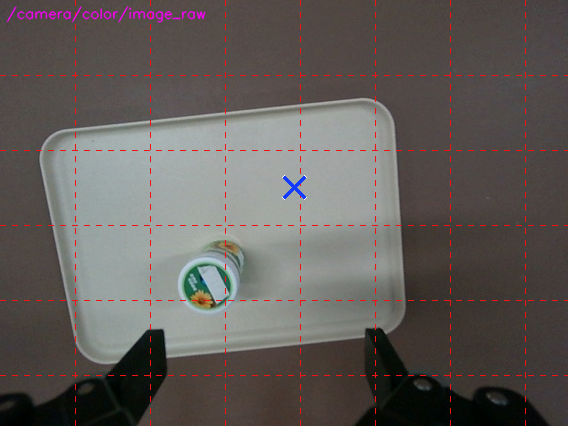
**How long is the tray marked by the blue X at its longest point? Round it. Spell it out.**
thirty-nine centimetres

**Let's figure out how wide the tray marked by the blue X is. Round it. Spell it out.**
twenty-seven centimetres

